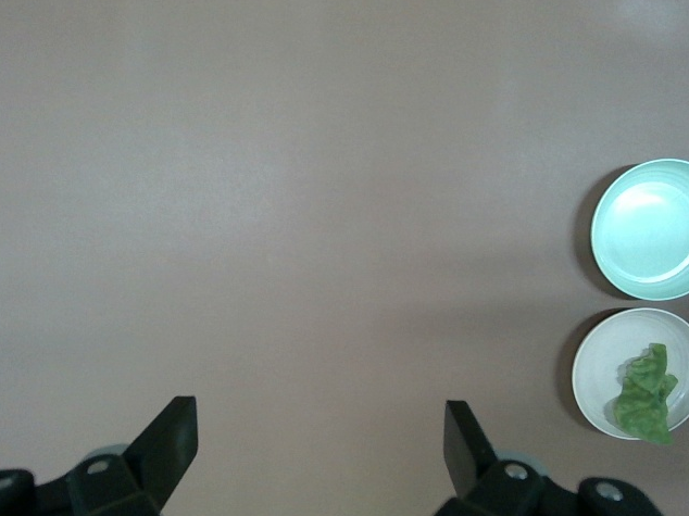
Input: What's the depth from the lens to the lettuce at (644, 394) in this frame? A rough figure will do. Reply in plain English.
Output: 59 centimetres from the camera.
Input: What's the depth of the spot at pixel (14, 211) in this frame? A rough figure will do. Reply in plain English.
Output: 61 centimetres from the camera.
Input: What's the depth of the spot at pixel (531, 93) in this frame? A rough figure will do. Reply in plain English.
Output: 59 centimetres from the camera.
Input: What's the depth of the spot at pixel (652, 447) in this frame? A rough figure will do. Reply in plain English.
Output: 64 centimetres from the camera.
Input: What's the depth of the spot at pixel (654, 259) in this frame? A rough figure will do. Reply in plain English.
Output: 60 centimetres from the camera.
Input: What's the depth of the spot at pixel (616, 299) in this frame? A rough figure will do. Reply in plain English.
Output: 62 centimetres from the camera.
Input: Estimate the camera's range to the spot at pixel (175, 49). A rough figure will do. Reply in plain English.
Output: About 59 centimetres.
